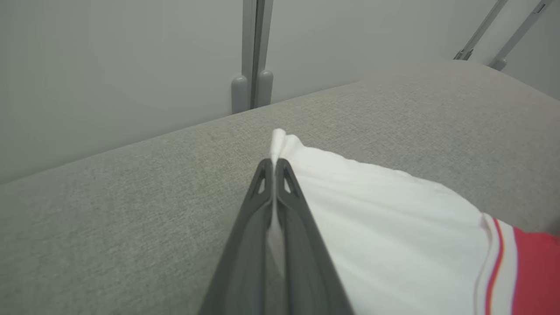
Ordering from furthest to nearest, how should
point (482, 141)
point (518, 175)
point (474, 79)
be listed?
point (474, 79)
point (482, 141)
point (518, 175)

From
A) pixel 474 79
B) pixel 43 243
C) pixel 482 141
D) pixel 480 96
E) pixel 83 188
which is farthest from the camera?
pixel 474 79

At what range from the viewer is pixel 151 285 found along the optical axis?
4.46 inches

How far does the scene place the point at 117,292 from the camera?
10.9cm

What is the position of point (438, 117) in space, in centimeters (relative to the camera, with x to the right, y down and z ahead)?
(18.8, -3.9, 24.8)

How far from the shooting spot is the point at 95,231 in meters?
0.13

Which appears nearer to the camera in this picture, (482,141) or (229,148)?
(229,148)

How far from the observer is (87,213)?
140 millimetres

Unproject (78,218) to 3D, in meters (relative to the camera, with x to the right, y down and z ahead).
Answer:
(-0.132, 0.045, 0.137)

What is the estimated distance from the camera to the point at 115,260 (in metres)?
0.12

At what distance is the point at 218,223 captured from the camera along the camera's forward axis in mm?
140

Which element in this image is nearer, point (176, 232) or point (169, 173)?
point (176, 232)

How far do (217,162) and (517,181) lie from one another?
276mm

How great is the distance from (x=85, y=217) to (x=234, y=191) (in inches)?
3.88

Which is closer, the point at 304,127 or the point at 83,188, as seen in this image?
the point at 83,188

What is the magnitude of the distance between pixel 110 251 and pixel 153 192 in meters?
0.04

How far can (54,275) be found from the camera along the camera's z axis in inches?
4.37

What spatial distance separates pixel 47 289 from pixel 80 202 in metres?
0.06

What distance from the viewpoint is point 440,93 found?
0.29 meters

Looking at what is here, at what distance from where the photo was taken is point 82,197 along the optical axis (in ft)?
0.49

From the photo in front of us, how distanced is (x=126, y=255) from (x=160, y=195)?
0.139 feet

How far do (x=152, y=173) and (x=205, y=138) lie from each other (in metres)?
0.05

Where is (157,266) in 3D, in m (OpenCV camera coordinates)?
(-0.069, 0.066, 0.120)
